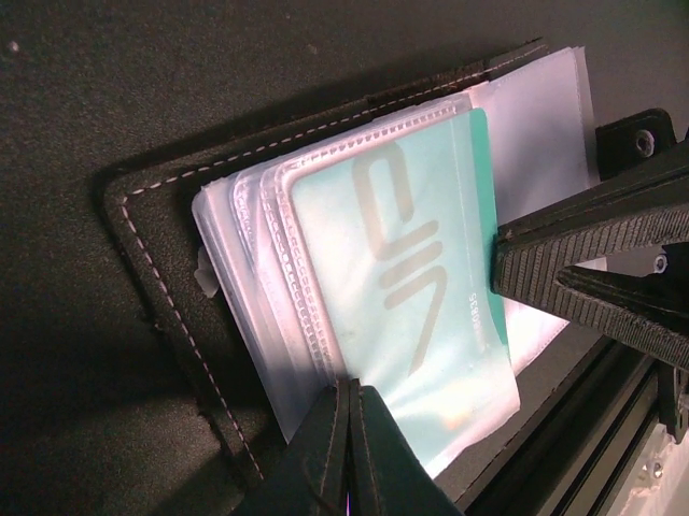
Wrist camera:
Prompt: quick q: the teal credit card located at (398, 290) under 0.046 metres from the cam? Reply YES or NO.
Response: NO

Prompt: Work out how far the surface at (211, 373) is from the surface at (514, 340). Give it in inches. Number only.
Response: 4

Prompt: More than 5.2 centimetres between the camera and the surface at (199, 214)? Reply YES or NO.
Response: YES

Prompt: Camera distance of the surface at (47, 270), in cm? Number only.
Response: 7

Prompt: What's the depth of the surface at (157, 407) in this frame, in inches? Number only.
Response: 3

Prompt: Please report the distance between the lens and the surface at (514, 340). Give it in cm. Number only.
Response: 14

